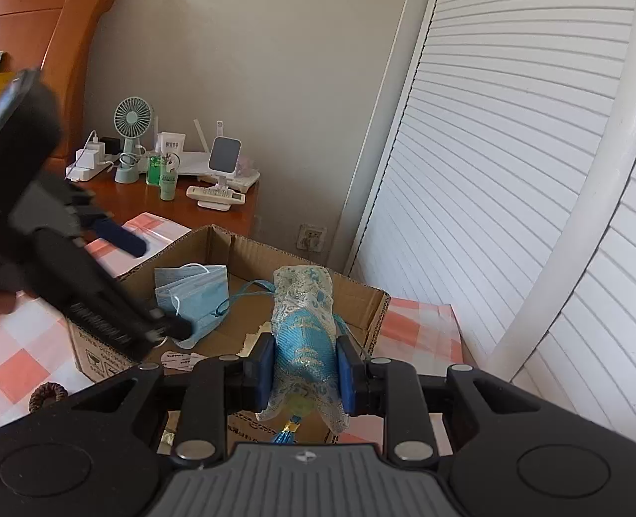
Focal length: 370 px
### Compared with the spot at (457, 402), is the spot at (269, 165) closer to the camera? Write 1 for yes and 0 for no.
0

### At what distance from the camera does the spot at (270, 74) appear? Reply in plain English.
It's 895 mm away.

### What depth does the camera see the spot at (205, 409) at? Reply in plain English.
Estimated at 75 mm.

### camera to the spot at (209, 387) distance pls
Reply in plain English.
85 mm from the camera.

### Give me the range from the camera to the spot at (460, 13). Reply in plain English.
The camera is 626 mm from the spot at (460, 13).

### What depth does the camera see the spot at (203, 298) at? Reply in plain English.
The spot at (203, 298) sits about 371 mm away.

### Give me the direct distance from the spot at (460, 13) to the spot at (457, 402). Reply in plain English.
Straight line: 826 mm.

